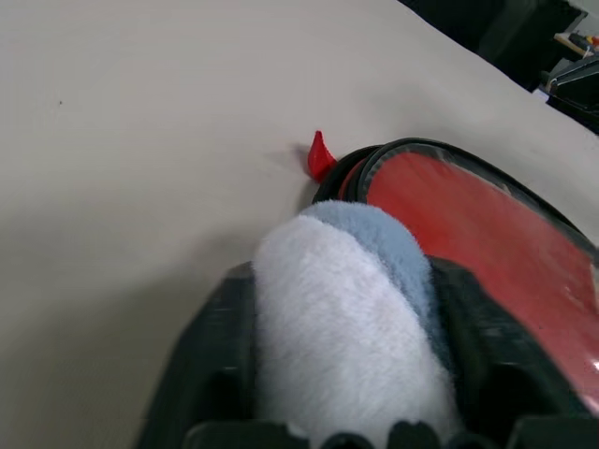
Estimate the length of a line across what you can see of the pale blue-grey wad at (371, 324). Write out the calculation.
Actual size ≈ 3.6 cm
Endpoints: (257, 328), (439, 322)
Size in pixels = √((439 − 257)² + (328 − 322)²) = 182 px
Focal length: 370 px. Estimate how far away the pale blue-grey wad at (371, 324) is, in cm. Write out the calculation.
Depth = focal length × actual size ÷ size in pixels = 370 × 3.6 ÷ 182 = 7.3 cm
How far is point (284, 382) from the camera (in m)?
0.067
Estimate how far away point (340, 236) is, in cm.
8.1
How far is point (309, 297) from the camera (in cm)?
7.2
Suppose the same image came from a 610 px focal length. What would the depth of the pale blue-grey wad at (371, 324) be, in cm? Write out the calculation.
Depth = focal length × actual size ÷ size in pixels = 610 × 3.6 ÷ 182 = 12.1 cm
